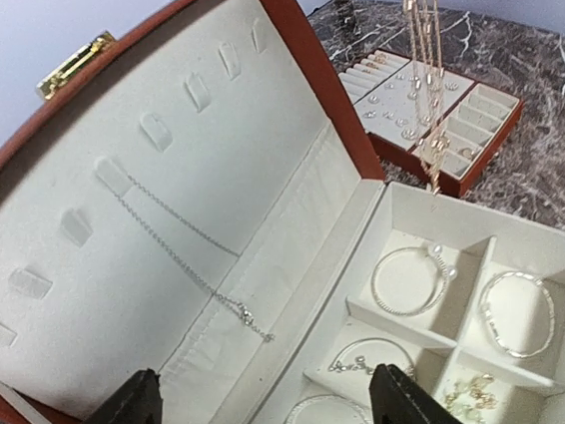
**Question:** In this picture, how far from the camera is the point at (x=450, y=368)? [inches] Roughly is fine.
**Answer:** roughly 7 in

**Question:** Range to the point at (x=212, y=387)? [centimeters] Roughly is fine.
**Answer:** roughly 16 cm

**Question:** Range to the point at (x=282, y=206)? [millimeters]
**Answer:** roughly 189 mm

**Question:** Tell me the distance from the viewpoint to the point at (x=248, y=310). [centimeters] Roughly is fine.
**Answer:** roughly 17 cm

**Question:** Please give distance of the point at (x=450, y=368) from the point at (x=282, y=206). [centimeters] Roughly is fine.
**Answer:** roughly 14 cm

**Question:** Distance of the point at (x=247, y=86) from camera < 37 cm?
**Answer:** yes

